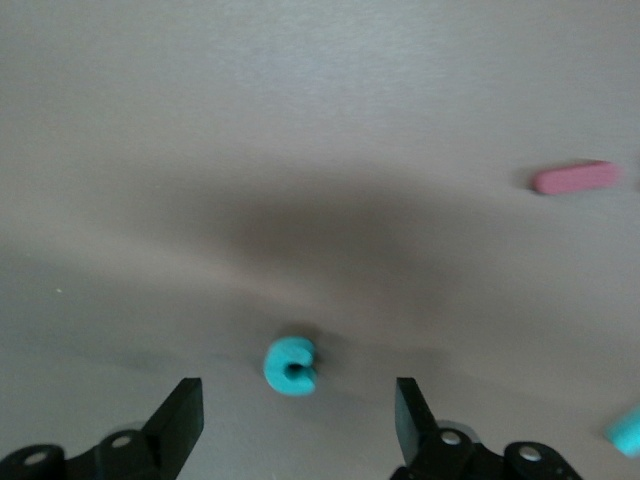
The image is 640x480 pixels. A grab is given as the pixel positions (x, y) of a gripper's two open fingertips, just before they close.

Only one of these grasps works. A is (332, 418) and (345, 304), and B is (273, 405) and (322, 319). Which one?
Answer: B

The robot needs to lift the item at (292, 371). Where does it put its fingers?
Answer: [[274, 411], [311, 307]]

